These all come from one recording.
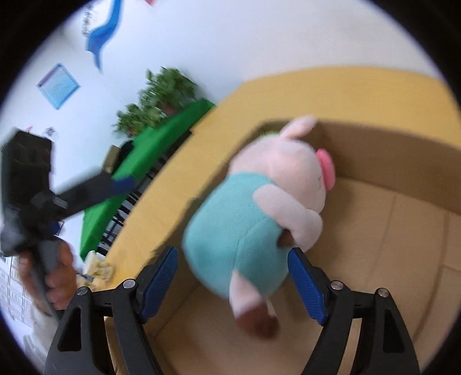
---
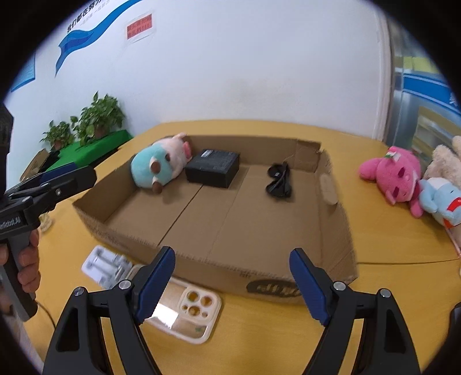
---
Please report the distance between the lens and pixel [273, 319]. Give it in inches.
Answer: Roughly 7.0 inches from the viewpoint.
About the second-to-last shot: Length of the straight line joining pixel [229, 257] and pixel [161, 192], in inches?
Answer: About 15.1 inches, straight-line.
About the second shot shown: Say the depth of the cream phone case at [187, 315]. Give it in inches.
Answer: Estimated at 7.0 inches.
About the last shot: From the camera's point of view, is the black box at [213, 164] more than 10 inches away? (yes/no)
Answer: yes
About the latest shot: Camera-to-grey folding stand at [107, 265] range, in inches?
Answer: Somewhere near 8.6 inches.
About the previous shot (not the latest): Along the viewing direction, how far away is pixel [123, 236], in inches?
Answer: The camera is 17.1 inches from pixel [123, 236].
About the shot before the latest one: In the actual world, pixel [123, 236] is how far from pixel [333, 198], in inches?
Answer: About 20.1 inches.
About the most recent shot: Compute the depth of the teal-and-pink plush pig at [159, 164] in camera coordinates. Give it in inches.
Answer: That's 12.8 inches.
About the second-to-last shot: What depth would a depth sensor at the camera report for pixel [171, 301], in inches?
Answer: About 7.8 inches from the camera.
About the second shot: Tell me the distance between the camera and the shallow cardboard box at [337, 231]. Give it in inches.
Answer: It's roughly 8.2 inches from the lens.
